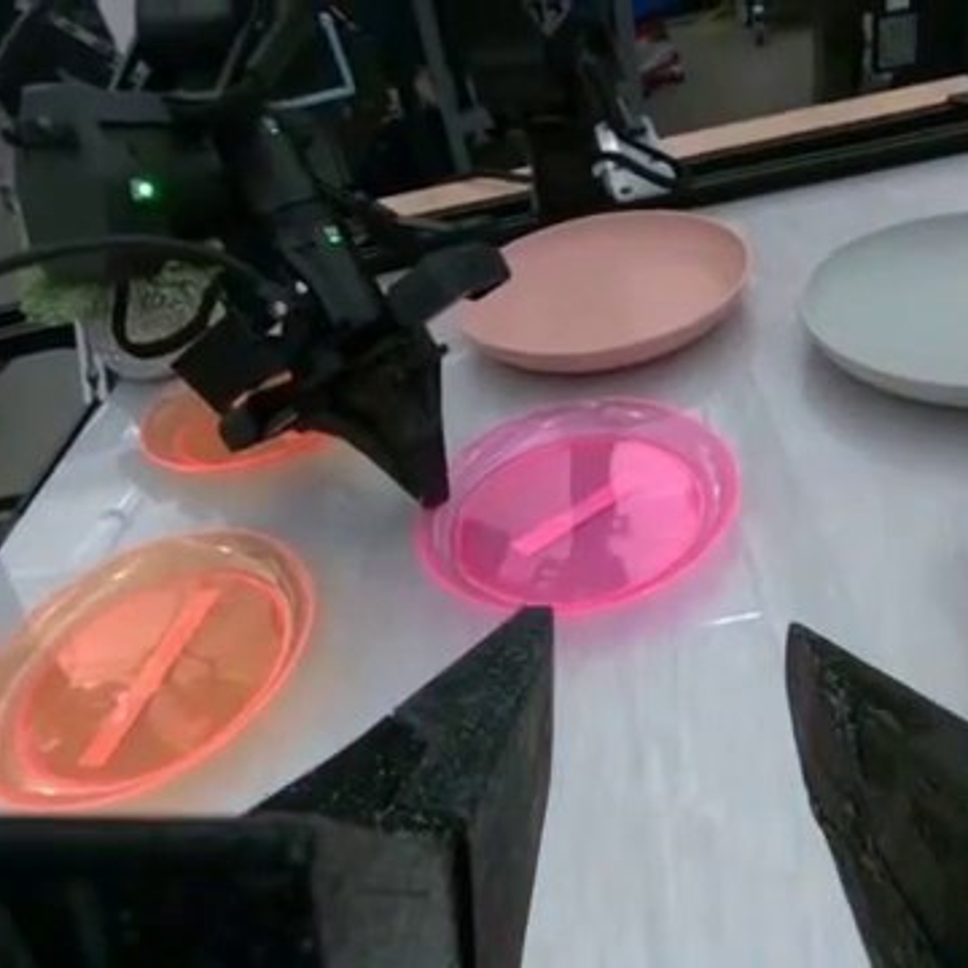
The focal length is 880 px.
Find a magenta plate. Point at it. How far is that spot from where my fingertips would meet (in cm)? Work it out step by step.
Where the fingertips would meet: pixel (662, 639), depth ≈ 10.9 cm
Magenta plate: pixel (590, 506), depth ≈ 43.0 cm
Ahead = object depth - fingertip depth = 43.0 - 10.9 = 32.1 cm
Right of the fingertips ≈ -0.4 cm
Down from the fingertips ≈ -1.1 cm
Straight-line distance = sqrt(ahead^2 + right^2 + down^2) = sqrt(32.1^2 + (-0.4)^2 + (-1.1)^2) = 32.1 cm
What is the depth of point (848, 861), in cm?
8.6
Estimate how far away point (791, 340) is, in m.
0.515
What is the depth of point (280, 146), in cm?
39.1
